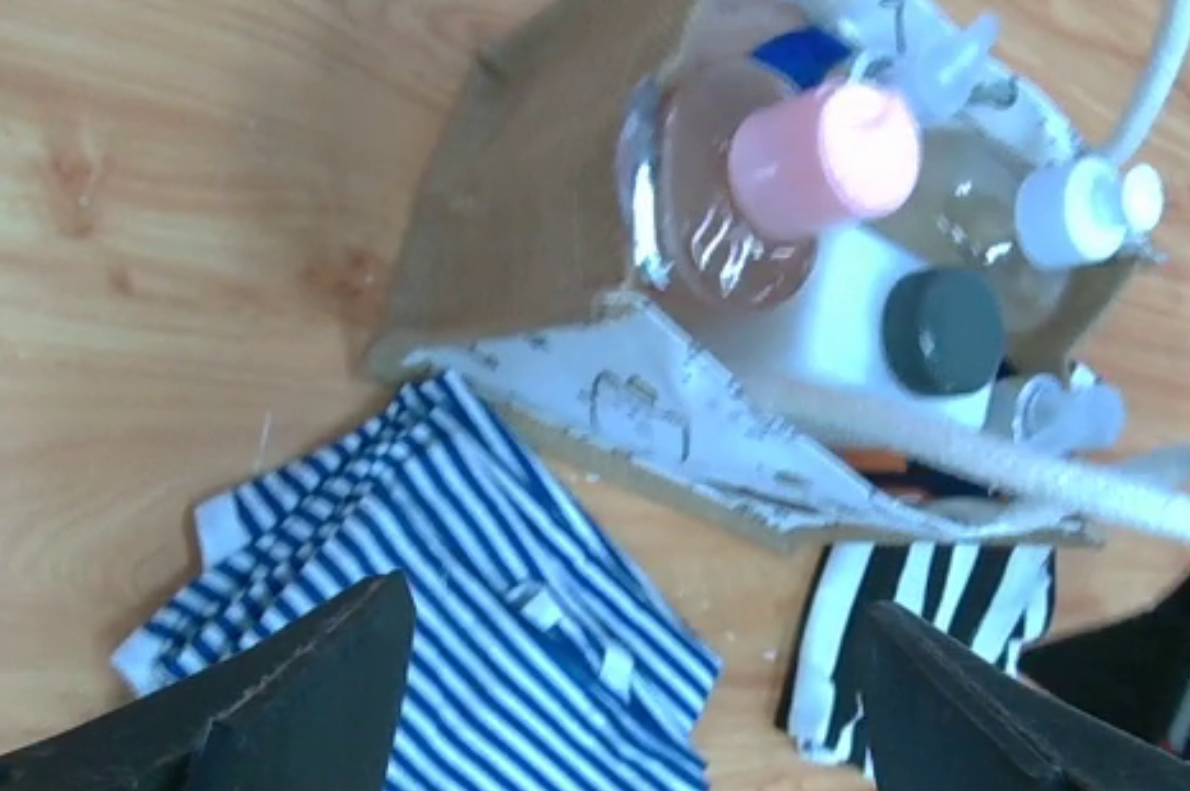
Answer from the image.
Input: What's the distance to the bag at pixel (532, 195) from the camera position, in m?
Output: 0.270
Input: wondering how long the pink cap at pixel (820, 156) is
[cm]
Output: 4.2
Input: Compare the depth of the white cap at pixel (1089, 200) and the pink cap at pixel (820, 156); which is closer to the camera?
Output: pink cap
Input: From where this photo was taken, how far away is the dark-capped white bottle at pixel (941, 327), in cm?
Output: 26.0
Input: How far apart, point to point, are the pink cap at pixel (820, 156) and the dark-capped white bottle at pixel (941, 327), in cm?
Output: 7.2
